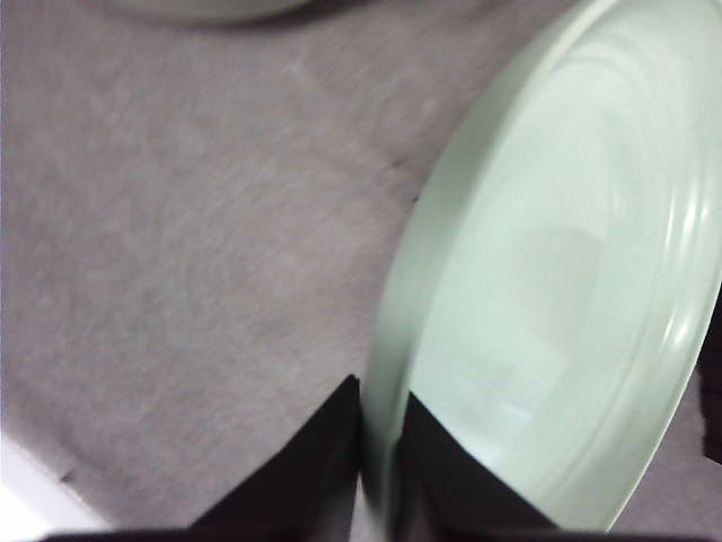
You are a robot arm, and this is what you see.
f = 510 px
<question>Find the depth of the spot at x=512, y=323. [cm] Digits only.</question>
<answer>17.0</answer>
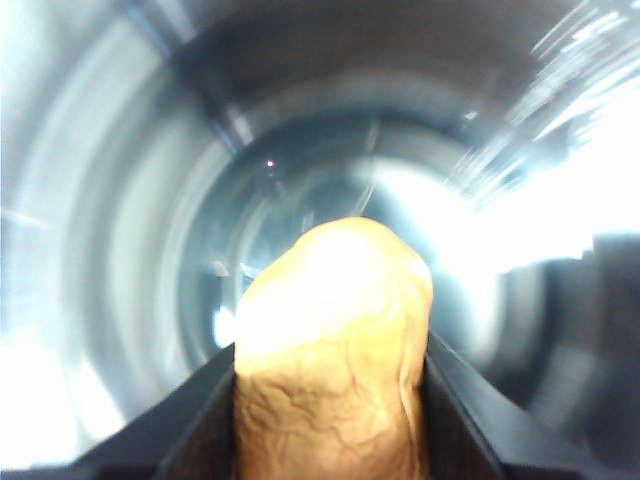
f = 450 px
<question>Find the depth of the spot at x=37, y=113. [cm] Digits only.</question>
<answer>14.5</answer>
